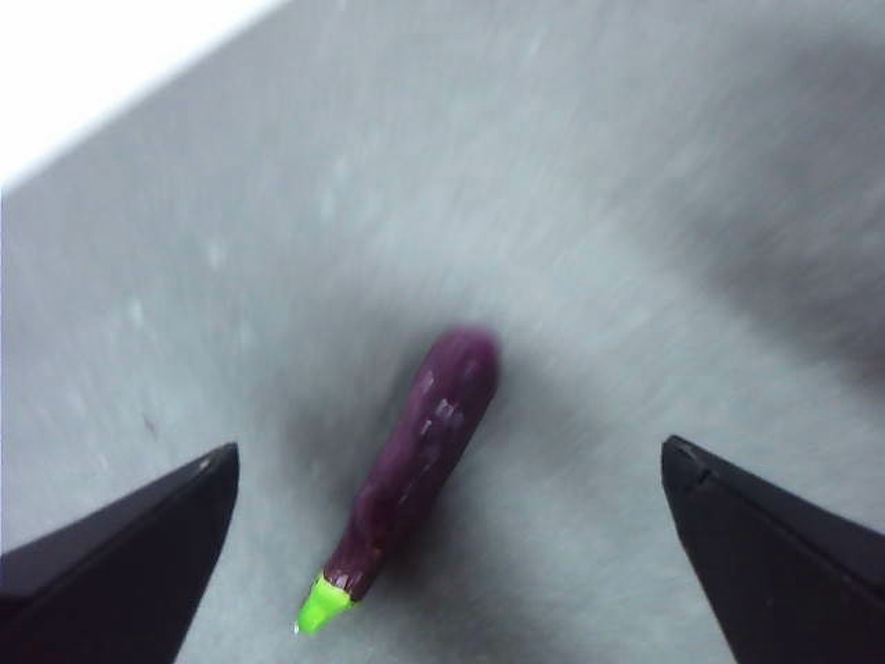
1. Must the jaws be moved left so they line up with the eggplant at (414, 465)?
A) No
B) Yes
B
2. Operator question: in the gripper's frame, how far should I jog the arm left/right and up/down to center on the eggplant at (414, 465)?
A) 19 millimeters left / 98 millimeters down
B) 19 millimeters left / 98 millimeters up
A
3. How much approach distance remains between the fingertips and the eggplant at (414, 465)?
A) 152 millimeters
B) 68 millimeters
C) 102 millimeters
A
